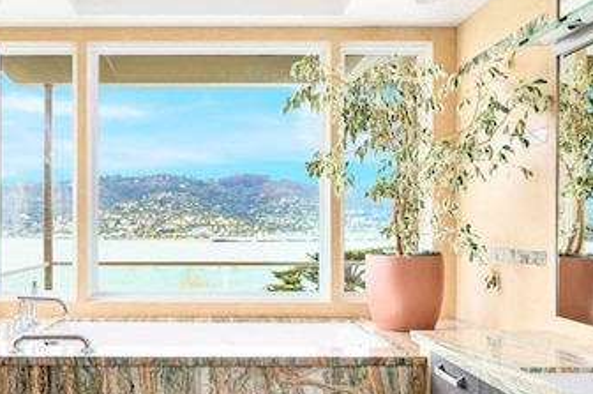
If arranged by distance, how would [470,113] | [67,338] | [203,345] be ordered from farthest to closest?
[470,113], [203,345], [67,338]

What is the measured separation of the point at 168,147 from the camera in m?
4.24

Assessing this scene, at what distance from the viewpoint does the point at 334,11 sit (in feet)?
12.8

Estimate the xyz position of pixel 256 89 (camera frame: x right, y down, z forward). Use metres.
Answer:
(-0.25, -0.64, 4.29)

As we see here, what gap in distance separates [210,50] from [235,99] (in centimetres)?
32

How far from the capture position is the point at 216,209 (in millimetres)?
4261

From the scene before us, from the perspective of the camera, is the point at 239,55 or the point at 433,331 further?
the point at 239,55

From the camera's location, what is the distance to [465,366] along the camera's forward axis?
2.49 meters

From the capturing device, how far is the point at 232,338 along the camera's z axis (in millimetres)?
3665

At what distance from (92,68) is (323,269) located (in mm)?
1796

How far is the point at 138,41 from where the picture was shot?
4.06 meters

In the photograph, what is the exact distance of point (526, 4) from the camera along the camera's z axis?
11.2 ft

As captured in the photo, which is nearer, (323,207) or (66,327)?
(66,327)

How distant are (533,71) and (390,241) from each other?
136 centimetres

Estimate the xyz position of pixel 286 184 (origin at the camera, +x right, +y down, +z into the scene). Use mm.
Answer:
(-66, -70, 4275)

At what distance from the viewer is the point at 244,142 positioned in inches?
169

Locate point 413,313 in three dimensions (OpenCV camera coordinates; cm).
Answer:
(59, 59, 362)

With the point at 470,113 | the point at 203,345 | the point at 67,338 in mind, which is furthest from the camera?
the point at 470,113

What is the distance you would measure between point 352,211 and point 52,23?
2028mm

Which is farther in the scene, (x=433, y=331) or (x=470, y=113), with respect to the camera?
(x=470, y=113)

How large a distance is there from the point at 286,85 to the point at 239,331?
4.93 ft

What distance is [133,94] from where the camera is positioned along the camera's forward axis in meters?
4.19

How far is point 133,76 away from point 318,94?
3.94ft
